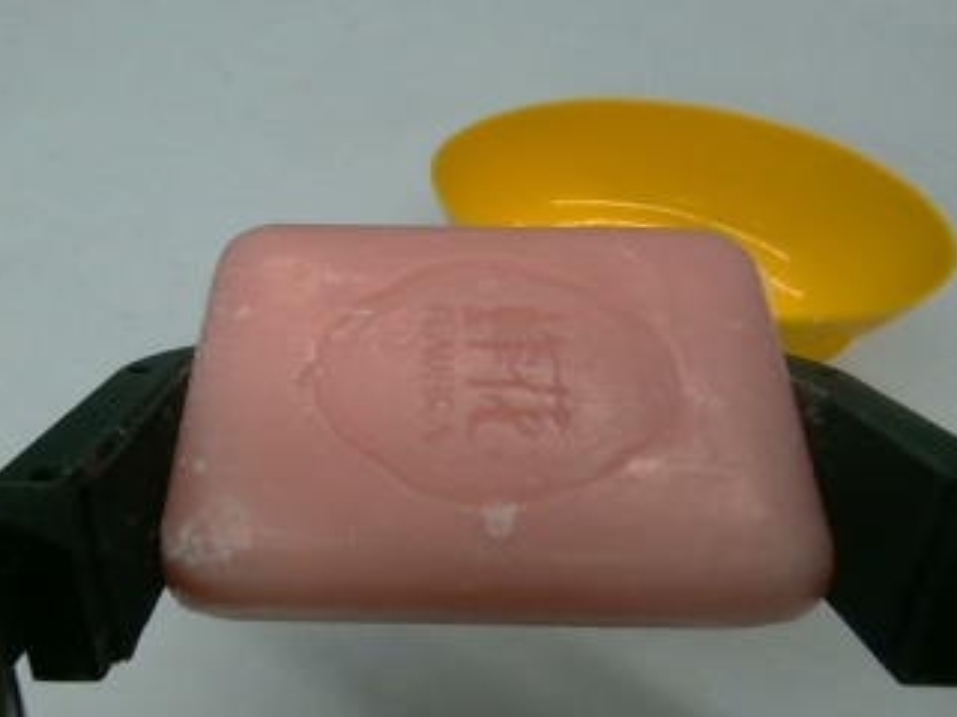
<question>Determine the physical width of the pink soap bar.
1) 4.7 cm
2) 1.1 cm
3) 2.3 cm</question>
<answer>1</answer>
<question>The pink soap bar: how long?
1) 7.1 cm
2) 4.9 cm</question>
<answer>1</answer>
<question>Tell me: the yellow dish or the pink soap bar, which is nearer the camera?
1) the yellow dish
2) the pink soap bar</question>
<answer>2</answer>
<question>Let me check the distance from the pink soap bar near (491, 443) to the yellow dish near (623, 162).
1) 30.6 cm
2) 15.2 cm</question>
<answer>2</answer>
